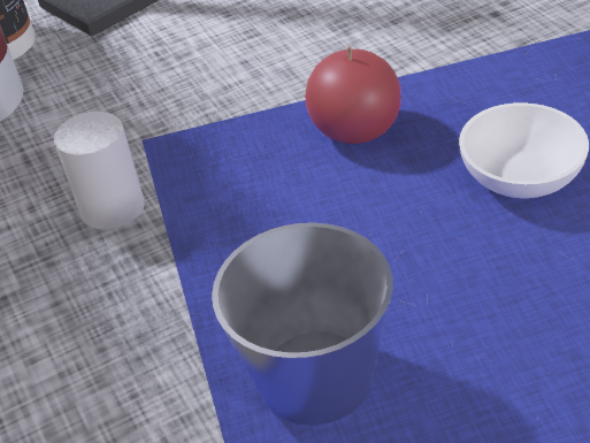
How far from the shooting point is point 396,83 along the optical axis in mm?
648

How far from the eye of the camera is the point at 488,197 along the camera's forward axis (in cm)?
62.2

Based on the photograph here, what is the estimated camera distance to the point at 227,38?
31.08 inches

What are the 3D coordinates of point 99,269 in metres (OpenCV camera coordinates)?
(-0.122, 0.030, 0.612)

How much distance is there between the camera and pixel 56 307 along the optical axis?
59.2 centimetres

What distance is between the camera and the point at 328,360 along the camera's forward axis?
455 mm

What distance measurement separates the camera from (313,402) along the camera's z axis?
1.597 ft

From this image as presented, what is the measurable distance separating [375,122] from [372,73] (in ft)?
0.108

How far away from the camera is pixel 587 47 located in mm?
731

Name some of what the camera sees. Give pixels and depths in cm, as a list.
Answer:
- cup (306, 312): 54.2 cm
- cylinder (100, 169): 60.3 cm
- bowl (523, 149): 64.6 cm

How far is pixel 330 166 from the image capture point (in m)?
0.661

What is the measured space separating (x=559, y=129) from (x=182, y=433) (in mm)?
318

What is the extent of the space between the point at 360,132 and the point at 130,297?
0.187m

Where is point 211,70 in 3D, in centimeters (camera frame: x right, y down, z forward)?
(-6.6, -11.8, 75.8)
